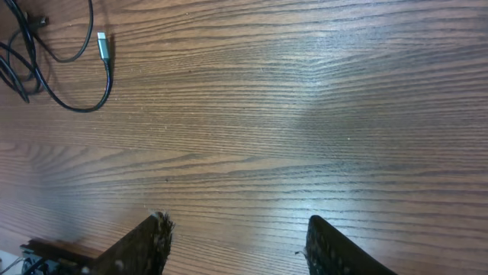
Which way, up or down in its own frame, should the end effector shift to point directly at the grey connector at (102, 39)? up
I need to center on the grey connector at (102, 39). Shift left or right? left
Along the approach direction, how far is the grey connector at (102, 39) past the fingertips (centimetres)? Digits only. 22.8
